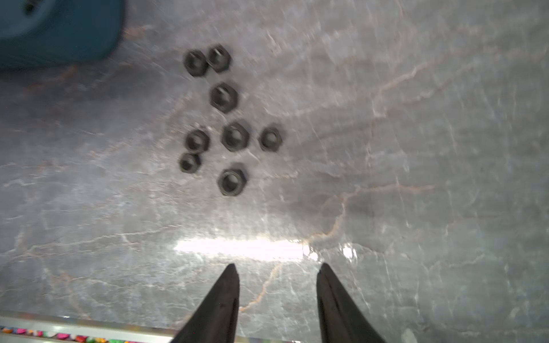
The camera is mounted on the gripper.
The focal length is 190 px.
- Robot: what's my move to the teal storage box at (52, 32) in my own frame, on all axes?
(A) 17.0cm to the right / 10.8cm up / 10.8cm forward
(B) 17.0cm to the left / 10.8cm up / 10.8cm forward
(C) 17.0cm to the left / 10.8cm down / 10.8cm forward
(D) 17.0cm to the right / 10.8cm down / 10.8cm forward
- B
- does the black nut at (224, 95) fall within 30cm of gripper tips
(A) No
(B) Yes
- B
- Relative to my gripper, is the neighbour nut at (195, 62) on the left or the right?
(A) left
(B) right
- A
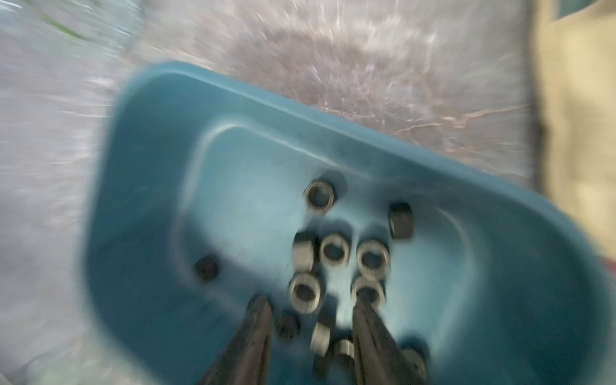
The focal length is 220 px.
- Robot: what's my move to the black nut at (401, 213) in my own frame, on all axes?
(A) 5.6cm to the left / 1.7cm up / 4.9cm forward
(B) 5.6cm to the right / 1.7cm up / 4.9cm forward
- B
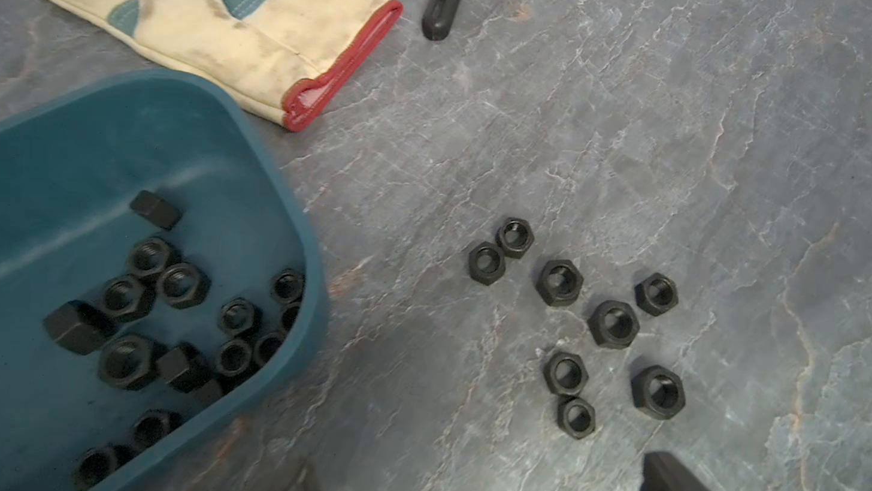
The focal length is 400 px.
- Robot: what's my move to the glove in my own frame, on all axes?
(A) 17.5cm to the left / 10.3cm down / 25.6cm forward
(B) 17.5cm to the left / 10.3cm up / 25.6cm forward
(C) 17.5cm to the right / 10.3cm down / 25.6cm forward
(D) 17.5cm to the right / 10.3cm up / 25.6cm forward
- B
